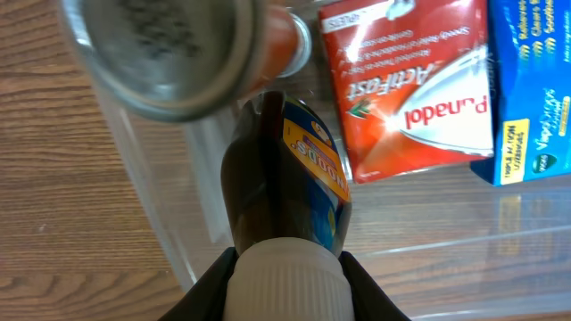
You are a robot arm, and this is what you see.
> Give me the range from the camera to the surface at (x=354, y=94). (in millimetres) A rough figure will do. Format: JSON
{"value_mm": 138}
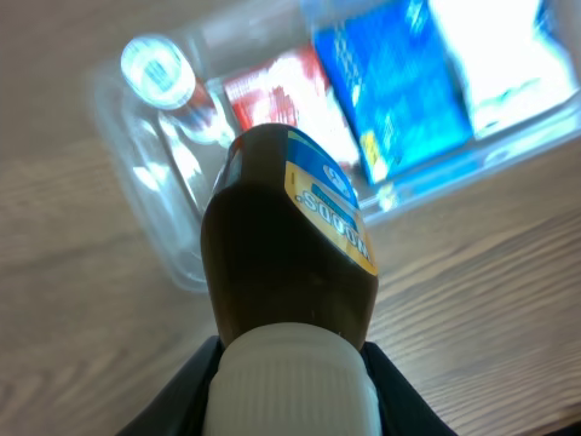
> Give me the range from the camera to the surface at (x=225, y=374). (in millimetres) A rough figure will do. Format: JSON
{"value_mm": 73}
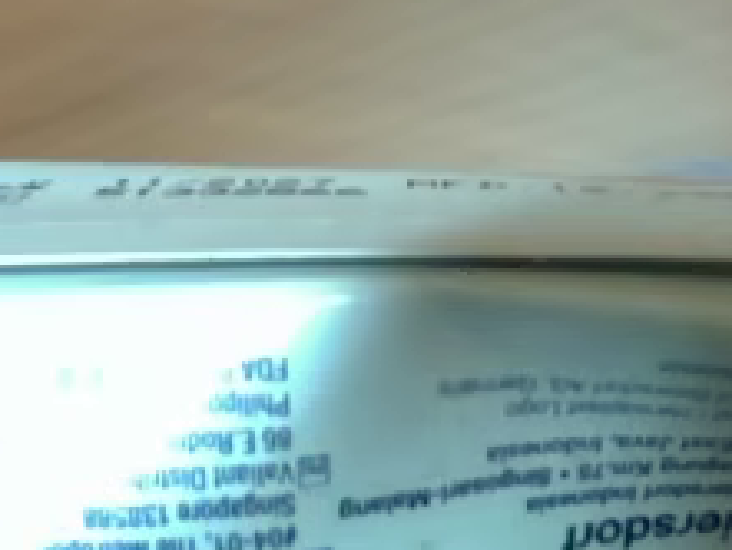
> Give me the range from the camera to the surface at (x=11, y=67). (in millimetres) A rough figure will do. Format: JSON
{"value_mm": 347}
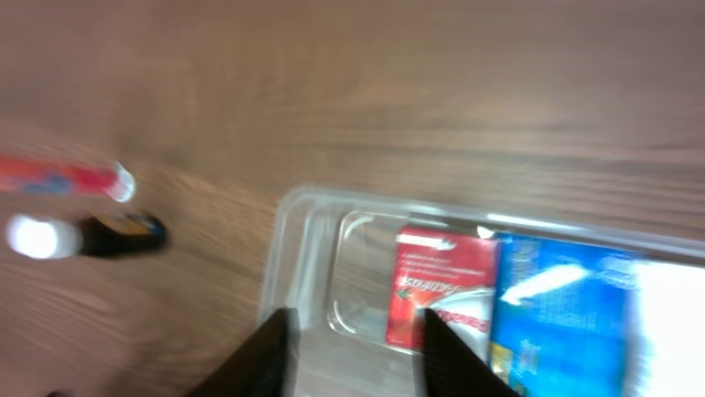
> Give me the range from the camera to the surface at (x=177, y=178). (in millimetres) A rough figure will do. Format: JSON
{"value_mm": 363}
